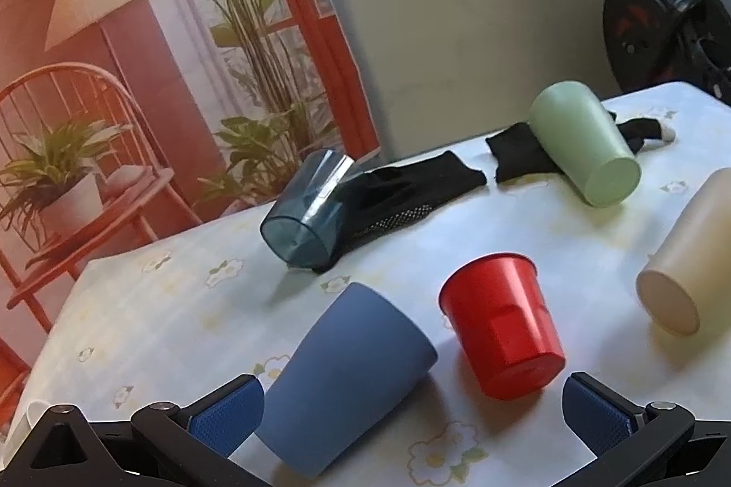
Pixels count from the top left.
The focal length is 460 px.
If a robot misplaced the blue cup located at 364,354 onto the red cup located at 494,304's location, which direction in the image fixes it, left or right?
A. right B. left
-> B.
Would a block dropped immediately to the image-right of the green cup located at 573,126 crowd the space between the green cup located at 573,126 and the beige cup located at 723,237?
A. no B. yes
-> B.
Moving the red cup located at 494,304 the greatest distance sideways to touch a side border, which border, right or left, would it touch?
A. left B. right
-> A.
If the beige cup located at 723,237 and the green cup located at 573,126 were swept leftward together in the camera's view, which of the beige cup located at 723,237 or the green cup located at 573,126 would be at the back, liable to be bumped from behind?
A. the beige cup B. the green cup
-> A.
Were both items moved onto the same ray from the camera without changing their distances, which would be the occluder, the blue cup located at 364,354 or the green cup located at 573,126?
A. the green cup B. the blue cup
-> B.
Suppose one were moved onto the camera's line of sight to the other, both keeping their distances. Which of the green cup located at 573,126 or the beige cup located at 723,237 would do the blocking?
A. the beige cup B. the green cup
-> A.
